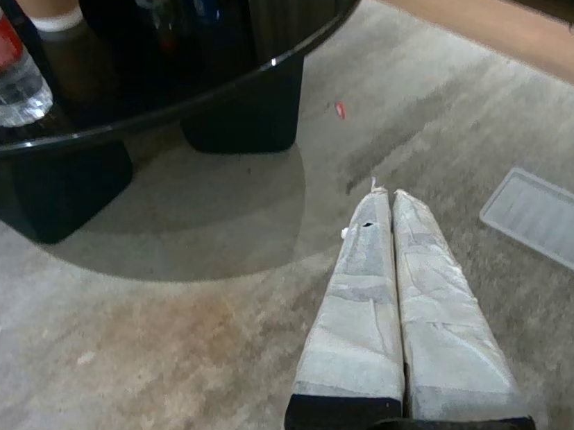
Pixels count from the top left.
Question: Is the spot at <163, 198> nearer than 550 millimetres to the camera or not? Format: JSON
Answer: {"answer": false}

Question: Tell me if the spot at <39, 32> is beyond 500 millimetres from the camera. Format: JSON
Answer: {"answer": true}

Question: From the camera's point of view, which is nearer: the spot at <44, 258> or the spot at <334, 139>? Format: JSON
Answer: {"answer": "spot at <44, 258>"}

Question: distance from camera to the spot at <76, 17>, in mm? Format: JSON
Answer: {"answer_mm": 608}

